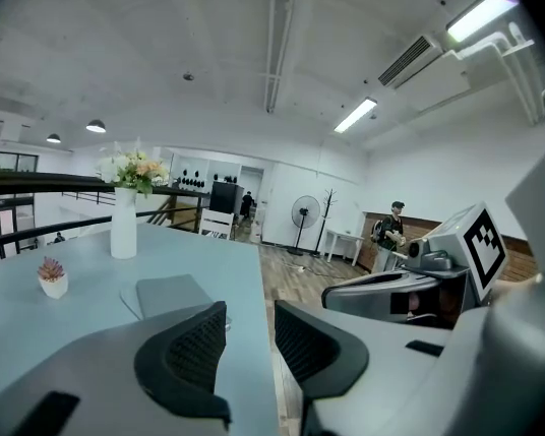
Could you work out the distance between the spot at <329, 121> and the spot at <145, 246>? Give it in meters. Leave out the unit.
4.45

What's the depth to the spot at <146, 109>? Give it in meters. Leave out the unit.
2.96

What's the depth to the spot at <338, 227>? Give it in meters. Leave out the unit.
3.95

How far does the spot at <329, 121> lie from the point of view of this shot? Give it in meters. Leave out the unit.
3.52

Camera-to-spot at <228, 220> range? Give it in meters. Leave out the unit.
1.65

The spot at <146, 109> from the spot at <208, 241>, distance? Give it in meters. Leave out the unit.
4.99

